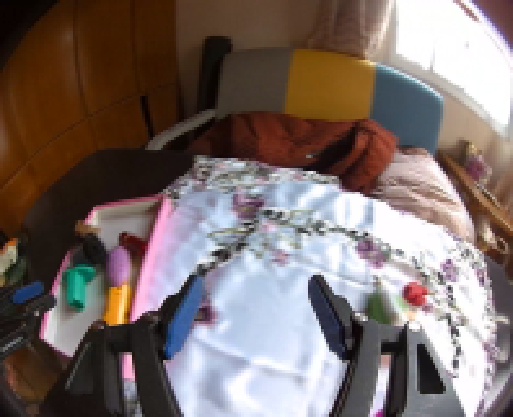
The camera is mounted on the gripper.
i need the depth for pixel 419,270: 0.248 metres
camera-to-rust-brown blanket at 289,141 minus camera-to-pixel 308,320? 0.416 metres
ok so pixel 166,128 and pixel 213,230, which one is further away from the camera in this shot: Pixel 166,128
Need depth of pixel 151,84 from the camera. 0.898 metres
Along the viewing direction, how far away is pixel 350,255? 0.276 metres
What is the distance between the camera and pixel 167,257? 0.267 metres
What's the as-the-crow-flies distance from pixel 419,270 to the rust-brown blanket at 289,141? 0.549 metres
